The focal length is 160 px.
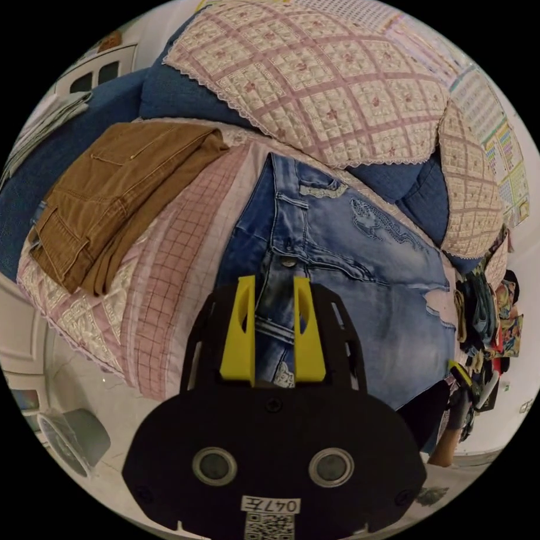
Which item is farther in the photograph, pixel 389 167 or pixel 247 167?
pixel 389 167

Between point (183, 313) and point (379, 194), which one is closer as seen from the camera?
point (183, 313)

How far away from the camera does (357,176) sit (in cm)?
59.9

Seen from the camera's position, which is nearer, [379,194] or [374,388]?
[374,388]

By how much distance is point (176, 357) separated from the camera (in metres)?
0.204

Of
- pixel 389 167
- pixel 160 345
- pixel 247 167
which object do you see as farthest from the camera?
pixel 389 167

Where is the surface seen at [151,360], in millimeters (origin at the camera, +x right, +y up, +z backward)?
(-185, -137, -191)

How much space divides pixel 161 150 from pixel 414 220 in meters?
1.152

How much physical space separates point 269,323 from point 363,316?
0.684 feet

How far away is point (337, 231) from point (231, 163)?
32.5 cm

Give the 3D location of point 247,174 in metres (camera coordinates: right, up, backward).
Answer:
(-0.056, 0.238, -0.372)

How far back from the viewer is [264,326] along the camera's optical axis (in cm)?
23.5

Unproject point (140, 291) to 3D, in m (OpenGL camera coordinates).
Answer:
(-0.212, -0.033, -0.218)

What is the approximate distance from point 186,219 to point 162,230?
0.051 meters

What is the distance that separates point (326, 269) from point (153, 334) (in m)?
0.331

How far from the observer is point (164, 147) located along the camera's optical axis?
11.55 inches

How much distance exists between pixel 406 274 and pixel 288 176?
18.60 inches

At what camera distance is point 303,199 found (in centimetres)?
38.8

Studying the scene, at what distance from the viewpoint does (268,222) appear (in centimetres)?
32.0

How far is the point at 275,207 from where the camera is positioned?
0.336 meters

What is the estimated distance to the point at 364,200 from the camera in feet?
1.678

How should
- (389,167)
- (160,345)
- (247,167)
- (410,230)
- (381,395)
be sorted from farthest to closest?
(410,230), (389,167), (247,167), (381,395), (160,345)

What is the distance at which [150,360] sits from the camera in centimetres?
19.1
